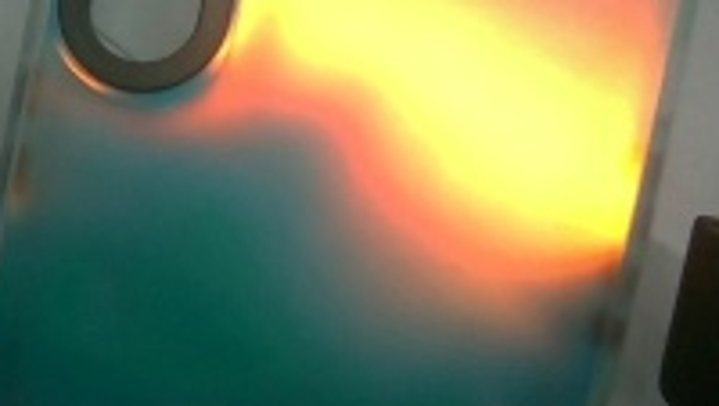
the iridescent phone case at (321, 238) depth value: 85 millimeters
point (203, 34) distance from lens: 90 millimeters
point (364, 131) camera distance: 85 millimeters
point (285, 131) ↔ the iridescent phone case at (321, 238) distance: 12 millimeters
